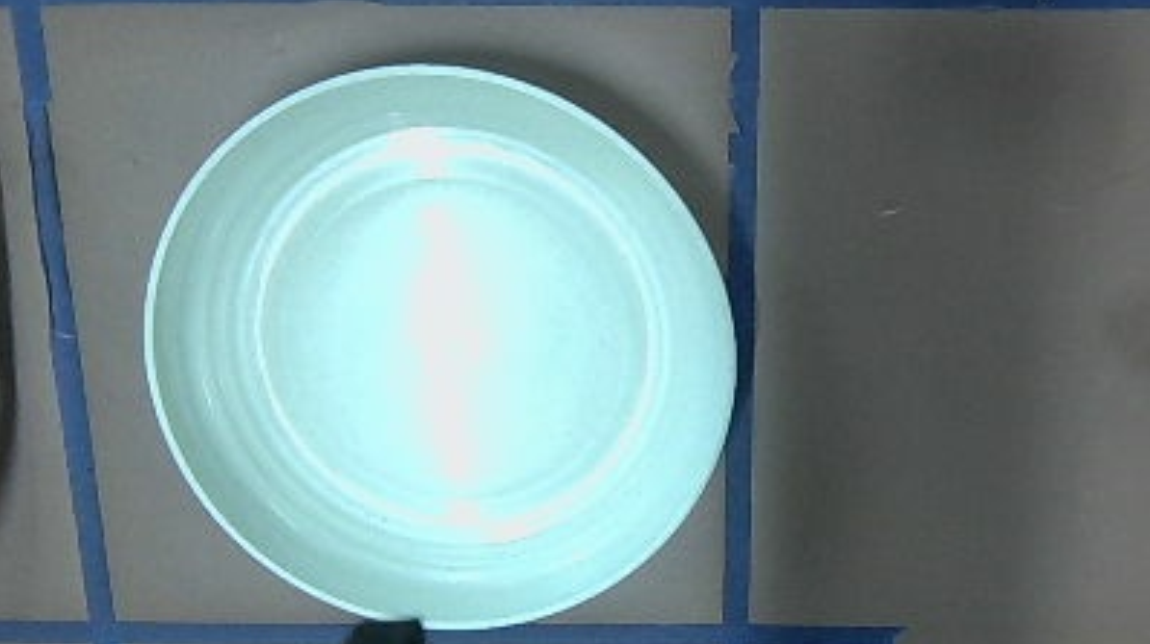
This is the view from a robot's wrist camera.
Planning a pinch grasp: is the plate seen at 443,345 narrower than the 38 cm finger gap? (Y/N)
Y
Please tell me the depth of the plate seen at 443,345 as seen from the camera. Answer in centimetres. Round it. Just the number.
47
